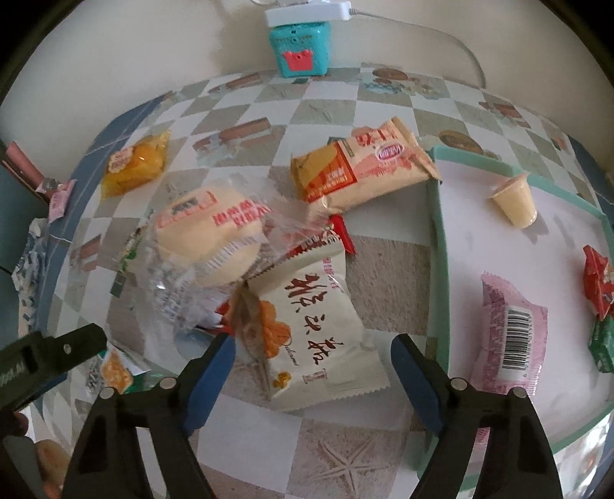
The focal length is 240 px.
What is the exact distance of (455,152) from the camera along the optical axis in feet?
0.470

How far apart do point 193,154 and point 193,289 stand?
19.9 centimetres

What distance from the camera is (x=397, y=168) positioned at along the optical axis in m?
0.129

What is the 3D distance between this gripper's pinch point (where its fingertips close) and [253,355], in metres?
0.042

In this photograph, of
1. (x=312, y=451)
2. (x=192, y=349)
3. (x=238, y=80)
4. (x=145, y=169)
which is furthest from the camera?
(x=238, y=80)

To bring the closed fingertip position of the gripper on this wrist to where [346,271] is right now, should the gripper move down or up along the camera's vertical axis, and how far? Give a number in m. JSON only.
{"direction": "up", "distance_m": 0.036}

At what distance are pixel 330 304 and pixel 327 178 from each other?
0.249 feet

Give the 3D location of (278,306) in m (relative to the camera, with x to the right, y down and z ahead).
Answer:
(-0.018, 0.020, 0.127)

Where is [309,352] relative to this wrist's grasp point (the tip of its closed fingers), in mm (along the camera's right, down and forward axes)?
(-2, 6, -12)

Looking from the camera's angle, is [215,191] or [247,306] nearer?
[215,191]

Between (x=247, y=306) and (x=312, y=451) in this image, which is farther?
(x=247, y=306)

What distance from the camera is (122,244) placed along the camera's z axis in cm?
18.7

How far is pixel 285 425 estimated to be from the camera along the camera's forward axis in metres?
0.121

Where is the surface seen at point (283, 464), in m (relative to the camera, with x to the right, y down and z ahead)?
(-0.018, 0.121, 0.110)

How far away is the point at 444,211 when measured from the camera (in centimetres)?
15.5

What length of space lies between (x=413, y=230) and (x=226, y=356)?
14.2cm

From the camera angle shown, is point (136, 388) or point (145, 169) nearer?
point (136, 388)

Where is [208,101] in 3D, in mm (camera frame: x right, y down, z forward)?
(-157, -258, 268)

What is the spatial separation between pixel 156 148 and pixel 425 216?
278mm

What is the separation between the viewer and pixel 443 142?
0.605 ft

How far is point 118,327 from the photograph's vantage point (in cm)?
15.5

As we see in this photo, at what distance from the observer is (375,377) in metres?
0.111

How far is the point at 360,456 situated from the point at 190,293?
133 millimetres

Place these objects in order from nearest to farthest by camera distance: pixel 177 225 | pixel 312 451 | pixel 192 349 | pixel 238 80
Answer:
pixel 177 225
pixel 312 451
pixel 192 349
pixel 238 80

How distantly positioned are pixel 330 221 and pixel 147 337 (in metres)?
0.166

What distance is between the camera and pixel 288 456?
112 mm

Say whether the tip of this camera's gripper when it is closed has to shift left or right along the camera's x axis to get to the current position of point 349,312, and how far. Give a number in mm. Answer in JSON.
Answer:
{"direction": "right", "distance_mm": 19}
